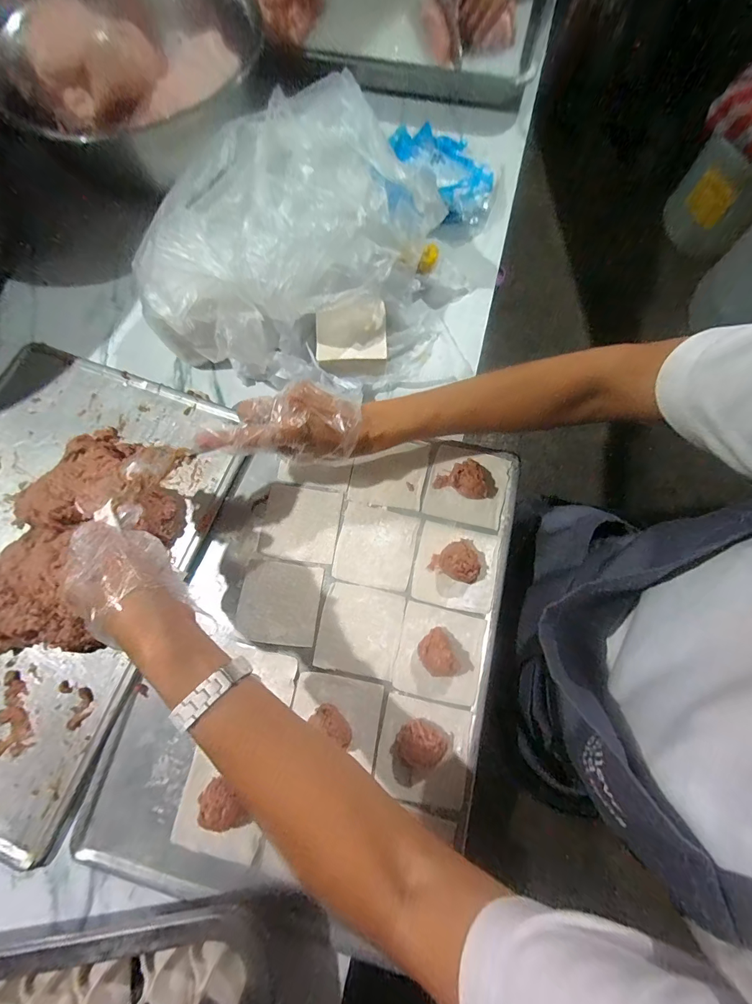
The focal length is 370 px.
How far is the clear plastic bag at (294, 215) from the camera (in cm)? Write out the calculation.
Edge pixels: (426, 127), (221, 364)
Real size ≈ 34.5 cm
Size in pixels = √((426 - 221)² + (364 - 127)²) = 313 px
Distance = focal length · real size / size in pixels = 370 · 34.5 / 313 = 40.8 cm
